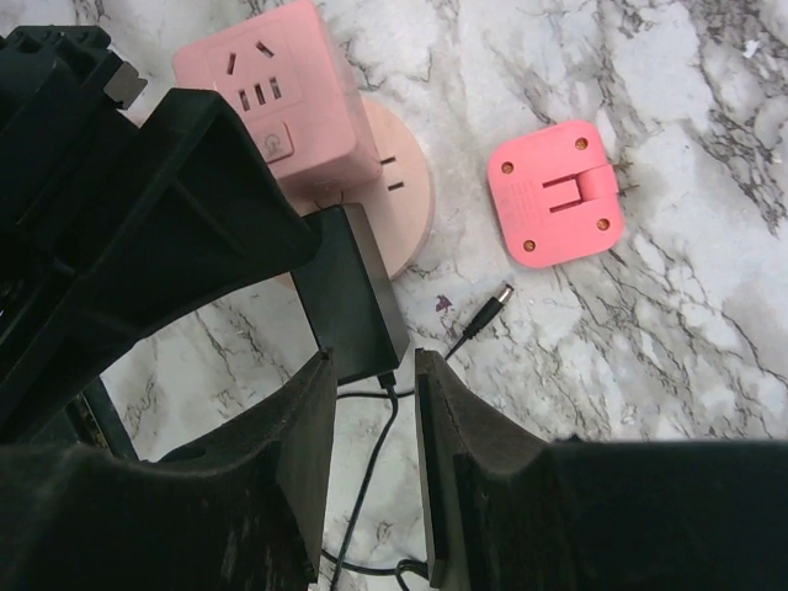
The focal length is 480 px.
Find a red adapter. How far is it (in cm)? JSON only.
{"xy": [550, 177], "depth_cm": 23.4}
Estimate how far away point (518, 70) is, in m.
0.25
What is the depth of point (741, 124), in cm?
23.9
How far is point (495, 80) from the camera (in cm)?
25.0
